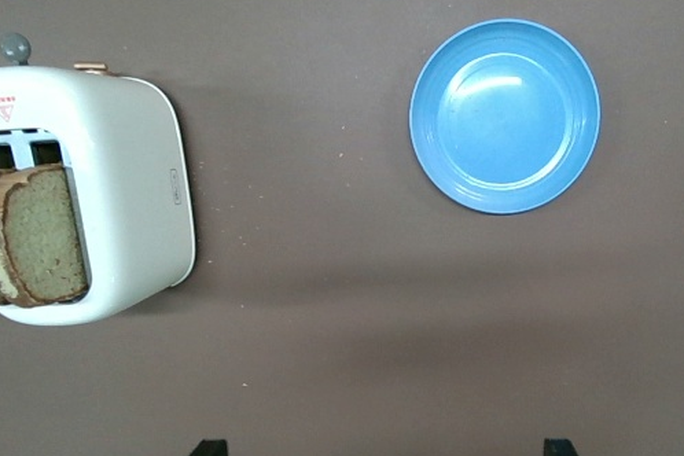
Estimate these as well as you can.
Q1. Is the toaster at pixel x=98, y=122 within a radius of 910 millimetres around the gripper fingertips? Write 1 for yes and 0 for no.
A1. 1

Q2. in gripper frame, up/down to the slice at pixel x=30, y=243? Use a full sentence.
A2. To bring the jaws onto the slice at pixel x=30, y=243 vertically in the wrist view, the gripper should travel 45 millimetres up.

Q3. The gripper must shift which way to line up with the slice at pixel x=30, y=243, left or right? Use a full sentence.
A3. From the hand's current position, the slice at pixel x=30, y=243 is to the left.

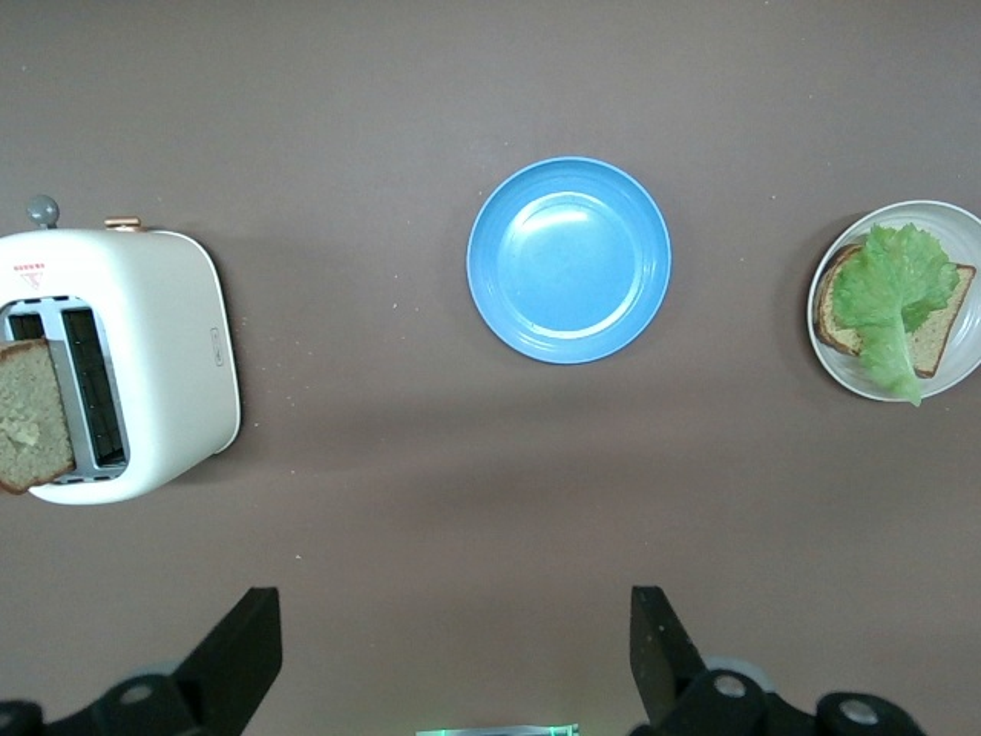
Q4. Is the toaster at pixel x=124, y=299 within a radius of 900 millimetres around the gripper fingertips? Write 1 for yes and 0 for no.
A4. 1

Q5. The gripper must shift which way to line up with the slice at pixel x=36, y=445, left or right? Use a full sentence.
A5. From the hand's current position, the slice at pixel x=36, y=445 is to the left.

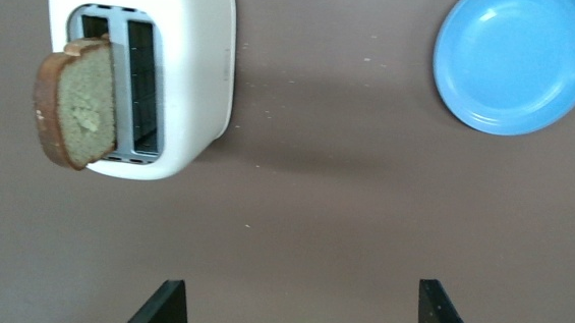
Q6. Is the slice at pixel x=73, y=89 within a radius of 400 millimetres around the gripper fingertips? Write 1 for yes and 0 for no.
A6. 1

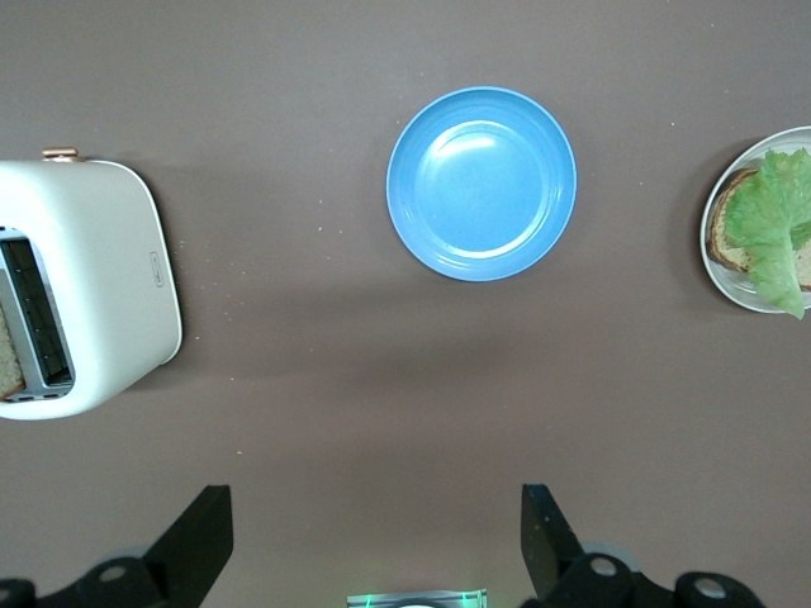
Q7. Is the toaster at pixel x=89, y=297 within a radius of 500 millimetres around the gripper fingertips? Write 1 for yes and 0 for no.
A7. 1

